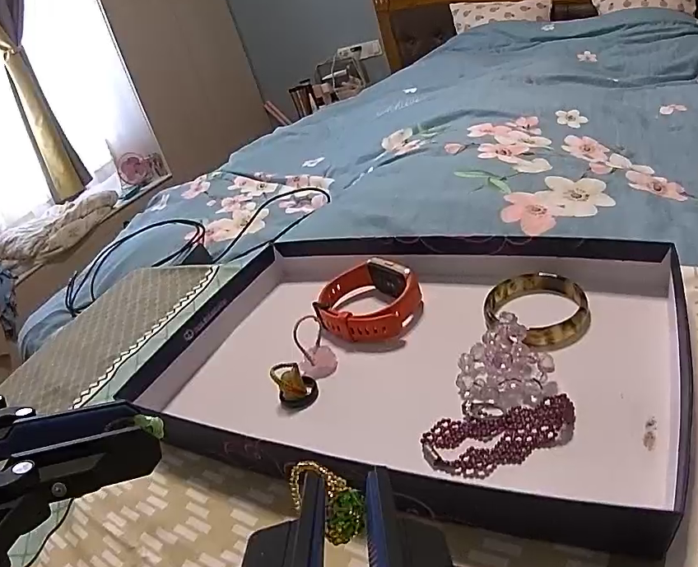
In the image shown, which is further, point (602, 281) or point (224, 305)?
point (224, 305)

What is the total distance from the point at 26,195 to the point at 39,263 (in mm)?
578

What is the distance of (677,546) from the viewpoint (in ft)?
0.460

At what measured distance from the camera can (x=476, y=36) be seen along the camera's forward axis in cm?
178.3

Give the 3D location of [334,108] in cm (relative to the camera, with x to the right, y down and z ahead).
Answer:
(-4.4, -56.0, 154.5)

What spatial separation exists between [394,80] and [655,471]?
1.690 m

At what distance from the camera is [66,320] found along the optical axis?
0.888 meters

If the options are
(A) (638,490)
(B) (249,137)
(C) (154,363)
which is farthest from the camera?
(B) (249,137)

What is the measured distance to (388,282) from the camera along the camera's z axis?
0.334 meters

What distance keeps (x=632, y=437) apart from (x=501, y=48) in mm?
1841

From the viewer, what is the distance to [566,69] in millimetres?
1213

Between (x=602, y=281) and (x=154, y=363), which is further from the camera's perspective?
(x=154, y=363)

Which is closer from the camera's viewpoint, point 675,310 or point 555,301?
point 675,310

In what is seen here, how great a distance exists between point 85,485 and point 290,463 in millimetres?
98

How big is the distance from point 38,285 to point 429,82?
1.749 metres

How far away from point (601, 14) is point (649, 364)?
1.959 m

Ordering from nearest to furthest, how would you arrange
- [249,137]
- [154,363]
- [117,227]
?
[154,363] < [117,227] < [249,137]

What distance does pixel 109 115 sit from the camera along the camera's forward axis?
8.022 feet

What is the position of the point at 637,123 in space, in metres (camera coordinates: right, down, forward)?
(0.533, -0.319, 0.807)

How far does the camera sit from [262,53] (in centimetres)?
277.8

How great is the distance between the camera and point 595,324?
0.260m

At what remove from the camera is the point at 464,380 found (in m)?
0.243

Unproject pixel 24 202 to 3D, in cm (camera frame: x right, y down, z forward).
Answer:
(-164.5, -48.2, 219.3)
